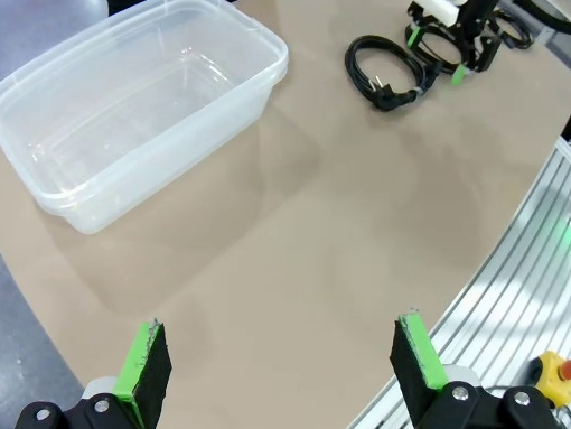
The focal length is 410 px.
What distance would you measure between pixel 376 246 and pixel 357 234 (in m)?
0.028

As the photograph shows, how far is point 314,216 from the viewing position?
494 millimetres

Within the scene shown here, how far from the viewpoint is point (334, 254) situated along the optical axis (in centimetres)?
47.5

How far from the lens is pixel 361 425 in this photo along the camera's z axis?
522 mm

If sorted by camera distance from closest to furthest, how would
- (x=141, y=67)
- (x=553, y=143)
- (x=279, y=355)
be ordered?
(x=279, y=355), (x=141, y=67), (x=553, y=143)

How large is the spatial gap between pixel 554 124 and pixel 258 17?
62.4 centimetres

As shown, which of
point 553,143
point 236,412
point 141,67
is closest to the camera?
point 236,412

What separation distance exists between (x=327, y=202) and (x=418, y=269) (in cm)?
14.2

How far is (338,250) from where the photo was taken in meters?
0.480

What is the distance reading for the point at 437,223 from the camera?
1.716ft

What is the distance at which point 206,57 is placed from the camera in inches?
22.01

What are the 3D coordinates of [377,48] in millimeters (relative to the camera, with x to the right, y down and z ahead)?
(165, -296, 672)

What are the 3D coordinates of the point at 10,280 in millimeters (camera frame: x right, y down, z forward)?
(-1001, 234, 1228)

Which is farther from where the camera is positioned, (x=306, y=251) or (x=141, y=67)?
(x=141, y=67)

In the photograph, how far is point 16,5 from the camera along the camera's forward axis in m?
1.863

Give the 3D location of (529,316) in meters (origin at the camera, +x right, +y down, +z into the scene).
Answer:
(0.458, 0.188, 0.650)

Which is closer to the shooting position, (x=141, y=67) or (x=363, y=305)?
(x=363, y=305)

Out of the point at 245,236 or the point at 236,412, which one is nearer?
the point at 236,412

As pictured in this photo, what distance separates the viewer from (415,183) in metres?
0.548

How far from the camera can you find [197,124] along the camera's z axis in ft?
1.307

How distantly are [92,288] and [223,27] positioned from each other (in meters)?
0.370

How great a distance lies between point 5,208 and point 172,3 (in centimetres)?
35.0

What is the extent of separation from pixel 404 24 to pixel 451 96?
19.8 cm
